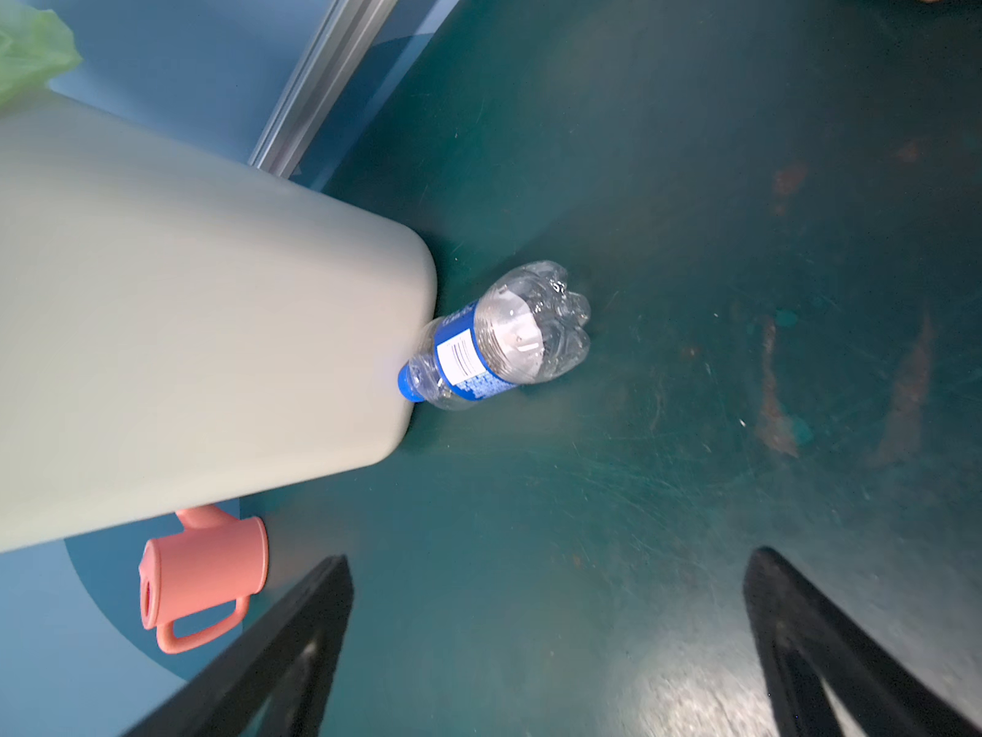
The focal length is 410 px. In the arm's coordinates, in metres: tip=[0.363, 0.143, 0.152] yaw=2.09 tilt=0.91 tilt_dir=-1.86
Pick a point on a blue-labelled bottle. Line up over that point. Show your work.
Blue-labelled bottle: at (507, 341)
Going straight down, the gripper lands at: (722, 482)
Gap right in the image ≈ -0.089 m
Gap up in the image ≈ 0.067 m
Image right, in the arm's axes = (cos(yaw), sin(yaw)) = (cos(2.09), sin(2.09)) = (-0.496, 0.868)
Image up, in the arm's axes = (-sin(yaw), cos(yaw)) = (-0.868, -0.496)
Move = gap right × image right + gap up × image up = -0.089 × (-0.496, 0.868) + 0.067 × (-0.868, -0.496) = (-0.014, -0.110) m
Target = tip + move = (0.363, 0.143) + (-0.014, -0.110) = (0.349, 0.033) m
Length of the move = √((-0.014)² + (-0.110)²) = 0.111 m
Lined up before moving (within 0.02 m)? 0.111 ≥ 0.02, so no
